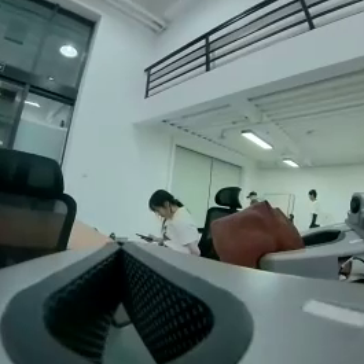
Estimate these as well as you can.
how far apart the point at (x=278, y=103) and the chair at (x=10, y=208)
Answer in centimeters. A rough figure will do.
353 centimeters
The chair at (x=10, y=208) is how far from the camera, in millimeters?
633 millimeters
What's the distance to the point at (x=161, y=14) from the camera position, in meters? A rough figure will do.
3.69 meters
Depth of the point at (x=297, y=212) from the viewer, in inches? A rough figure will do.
239 inches
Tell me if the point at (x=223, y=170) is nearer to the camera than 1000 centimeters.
yep
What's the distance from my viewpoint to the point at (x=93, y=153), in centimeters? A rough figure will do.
326 centimeters
